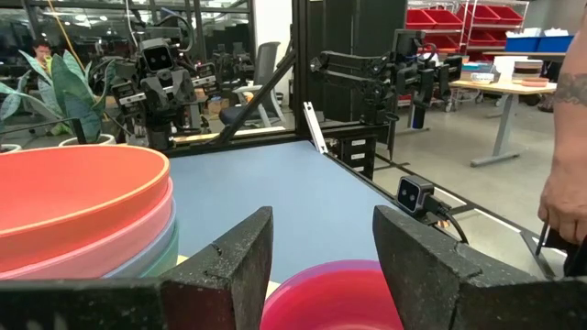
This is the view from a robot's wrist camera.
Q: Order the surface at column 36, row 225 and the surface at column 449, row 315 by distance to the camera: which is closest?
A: the surface at column 449, row 315
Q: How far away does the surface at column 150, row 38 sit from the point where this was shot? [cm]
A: 56.9 centimeters
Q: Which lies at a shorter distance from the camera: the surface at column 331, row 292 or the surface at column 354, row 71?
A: the surface at column 331, row 292
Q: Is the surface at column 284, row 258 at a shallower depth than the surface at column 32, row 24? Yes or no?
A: yes
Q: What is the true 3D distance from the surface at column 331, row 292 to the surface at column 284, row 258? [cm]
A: 20.6 centimeters
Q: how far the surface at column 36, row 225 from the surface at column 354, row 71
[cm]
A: 88.2 centimeters
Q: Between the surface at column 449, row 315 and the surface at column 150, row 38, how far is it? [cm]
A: 65.8 centimeters
